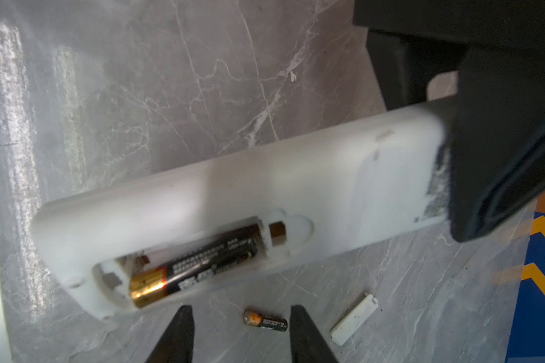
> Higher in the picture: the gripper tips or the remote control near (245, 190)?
the remote control near (245, 190)
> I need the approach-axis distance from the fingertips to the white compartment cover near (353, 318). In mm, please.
~108 mm
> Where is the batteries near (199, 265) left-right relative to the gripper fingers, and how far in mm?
left 15 mm
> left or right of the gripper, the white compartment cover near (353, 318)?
right
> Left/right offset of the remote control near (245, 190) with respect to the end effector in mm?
right 1 mm
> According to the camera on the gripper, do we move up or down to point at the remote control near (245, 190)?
up
